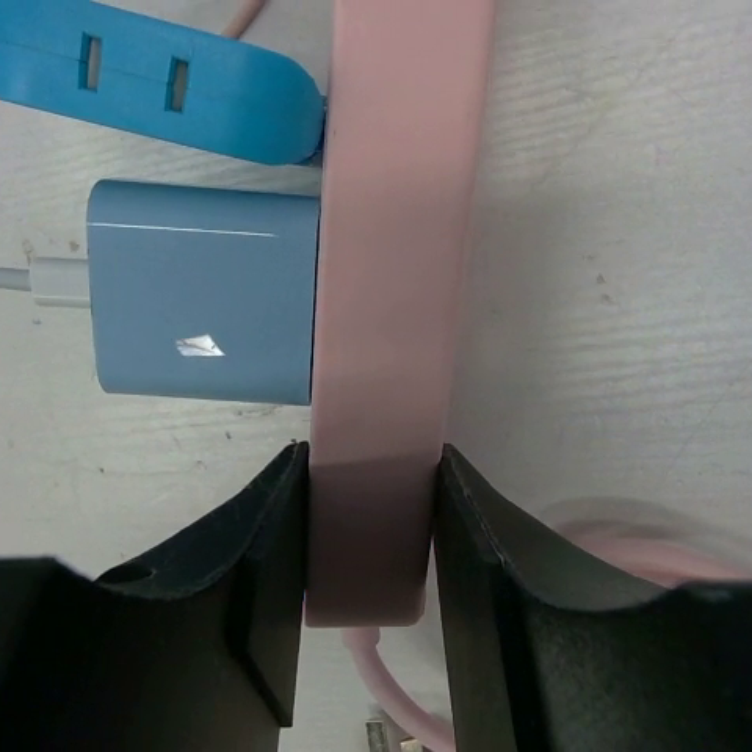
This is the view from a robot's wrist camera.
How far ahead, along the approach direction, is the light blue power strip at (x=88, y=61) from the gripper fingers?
Approx. 19 mm.
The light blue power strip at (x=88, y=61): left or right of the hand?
Hmm, left.
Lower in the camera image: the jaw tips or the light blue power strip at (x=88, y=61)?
In the camera image, the jaw tips appear lower than the light blue power strip at (x=88, y=61).
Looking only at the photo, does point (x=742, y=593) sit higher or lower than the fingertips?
In the photo, point (x=742, y=593) appears lower than the fingertips.
